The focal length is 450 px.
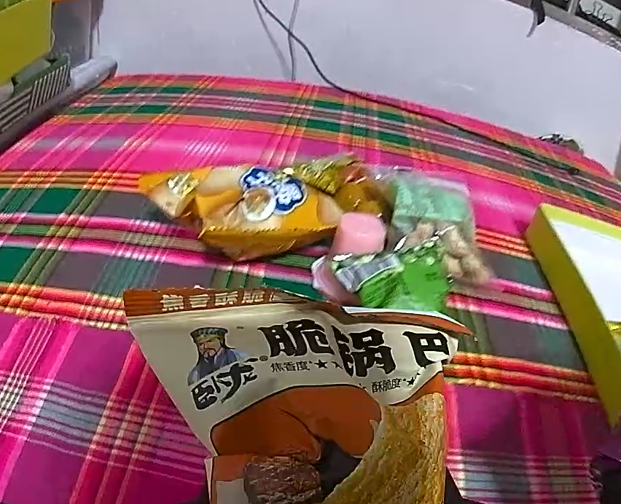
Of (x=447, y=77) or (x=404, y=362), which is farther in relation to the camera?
(x=447, y=77)

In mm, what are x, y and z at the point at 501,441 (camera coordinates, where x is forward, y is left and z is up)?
(191, -94, -89)

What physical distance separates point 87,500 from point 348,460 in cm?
12.9

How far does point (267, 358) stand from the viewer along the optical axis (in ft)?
0.313

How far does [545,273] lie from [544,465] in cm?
16.7

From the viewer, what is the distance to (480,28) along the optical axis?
2.217 feet

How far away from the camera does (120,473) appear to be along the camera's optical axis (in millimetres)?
157

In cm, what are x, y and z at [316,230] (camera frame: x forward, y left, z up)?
(25.5, -0.3, 1.2)

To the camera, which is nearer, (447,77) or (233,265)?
(233,265)

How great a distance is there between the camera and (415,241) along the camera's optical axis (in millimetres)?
252

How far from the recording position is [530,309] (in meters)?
0.277

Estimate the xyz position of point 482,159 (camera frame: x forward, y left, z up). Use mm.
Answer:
(483, -193, 114)

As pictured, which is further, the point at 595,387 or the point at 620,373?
the point at 595,387

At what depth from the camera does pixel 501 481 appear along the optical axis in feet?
0.567

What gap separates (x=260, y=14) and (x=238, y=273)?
2.024 ft

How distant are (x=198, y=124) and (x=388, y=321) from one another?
392mm

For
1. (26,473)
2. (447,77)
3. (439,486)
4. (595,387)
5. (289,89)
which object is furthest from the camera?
(447,77)

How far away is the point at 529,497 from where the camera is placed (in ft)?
0.546

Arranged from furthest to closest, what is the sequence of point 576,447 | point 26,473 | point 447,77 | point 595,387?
point 447,77 → point 595,387 → point 576,447 → point 26,473

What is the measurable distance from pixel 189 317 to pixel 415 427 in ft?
0.183

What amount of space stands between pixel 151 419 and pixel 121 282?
0.315 feet

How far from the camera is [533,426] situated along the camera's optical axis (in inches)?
7.87

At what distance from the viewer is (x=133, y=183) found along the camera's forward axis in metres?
0.337
